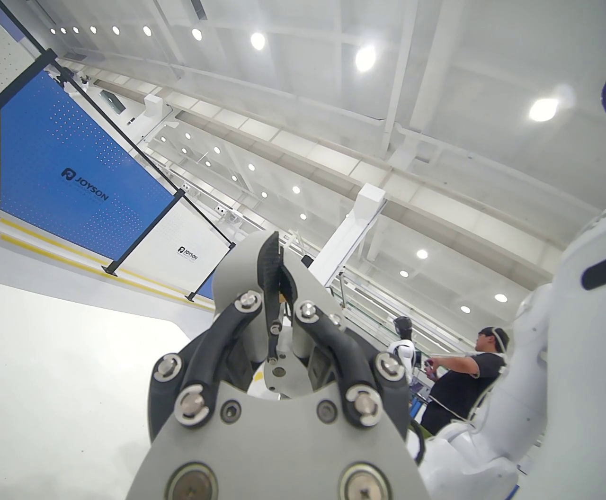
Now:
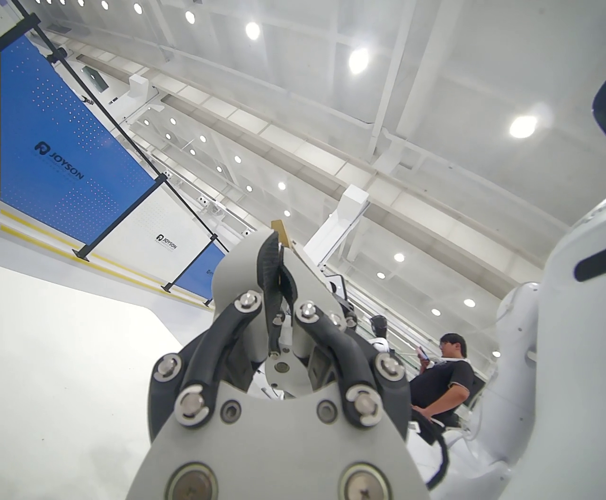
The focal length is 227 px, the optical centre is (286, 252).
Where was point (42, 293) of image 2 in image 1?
[74, 315]
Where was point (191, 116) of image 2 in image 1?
[205, 129]
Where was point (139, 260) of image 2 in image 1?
[164, 272]
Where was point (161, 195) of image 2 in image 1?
[179, 209]
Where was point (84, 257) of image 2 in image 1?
[113, 273]
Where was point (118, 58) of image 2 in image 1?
[132, 80]
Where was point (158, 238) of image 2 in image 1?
[179, 250]
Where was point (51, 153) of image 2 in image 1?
[77, 178]
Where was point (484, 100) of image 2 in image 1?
[500, 86]
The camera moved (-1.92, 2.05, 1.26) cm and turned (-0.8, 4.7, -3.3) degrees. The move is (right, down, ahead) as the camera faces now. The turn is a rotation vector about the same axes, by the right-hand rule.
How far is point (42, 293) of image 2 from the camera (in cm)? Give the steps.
Same point in image 1: (74, 315)
Lens distortion: too large to triangulate
Depth ~ 37.8 cm
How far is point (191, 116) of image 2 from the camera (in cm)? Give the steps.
Same point in image 1: (205, 129)
Lens distortion: small
With the camera's turn undone = (205, 129) rotated by (0.8, -4.7, 3.3) degrees = (190, 116)
Shift in x = 190 - 191 = -1 px, too small to triangulate
Depth ~ 658.4 cm
